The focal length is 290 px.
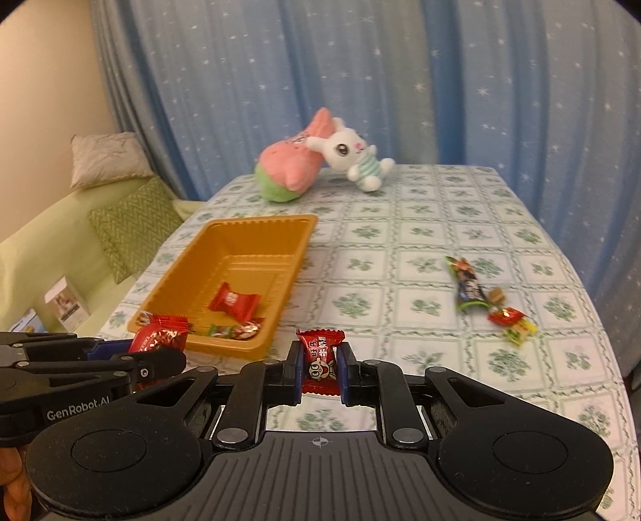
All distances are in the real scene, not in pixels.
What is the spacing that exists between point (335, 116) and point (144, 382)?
0.933 meters

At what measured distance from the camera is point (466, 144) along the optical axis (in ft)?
2.483

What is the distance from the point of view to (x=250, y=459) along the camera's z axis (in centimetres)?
4.9

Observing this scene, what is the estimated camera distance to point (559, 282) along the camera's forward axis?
0.355 metres

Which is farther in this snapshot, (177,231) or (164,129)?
(164,129)

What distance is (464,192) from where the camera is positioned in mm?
608

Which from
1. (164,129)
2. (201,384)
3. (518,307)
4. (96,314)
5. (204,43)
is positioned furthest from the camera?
(164,129)

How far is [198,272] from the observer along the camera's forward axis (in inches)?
18.93

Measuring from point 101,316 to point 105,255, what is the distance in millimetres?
333

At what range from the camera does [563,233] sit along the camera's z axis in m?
0.730

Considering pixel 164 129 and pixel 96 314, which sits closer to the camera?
pixel 96 314

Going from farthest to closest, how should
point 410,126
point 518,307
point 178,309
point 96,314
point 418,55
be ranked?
point 96,314 > point 410,126 > point 418,55 > point 178,309 > point 518,307

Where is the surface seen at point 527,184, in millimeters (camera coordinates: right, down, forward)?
(653, -292, 743)

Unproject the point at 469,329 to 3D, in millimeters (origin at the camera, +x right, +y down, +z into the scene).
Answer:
(186, 65, 337)

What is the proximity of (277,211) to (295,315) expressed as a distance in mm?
327

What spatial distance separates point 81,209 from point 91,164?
0.231 metres

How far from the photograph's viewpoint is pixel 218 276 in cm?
50.9

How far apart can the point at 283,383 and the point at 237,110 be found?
1182 mm

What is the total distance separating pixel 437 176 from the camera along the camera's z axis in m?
0.701

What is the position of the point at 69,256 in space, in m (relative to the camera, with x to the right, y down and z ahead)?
(-1.138, -0.093, 1.004)

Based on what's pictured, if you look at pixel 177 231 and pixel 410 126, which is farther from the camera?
pixel 410 126

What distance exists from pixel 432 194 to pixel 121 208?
1262 mm

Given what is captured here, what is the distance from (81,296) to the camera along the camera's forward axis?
41.11 inches
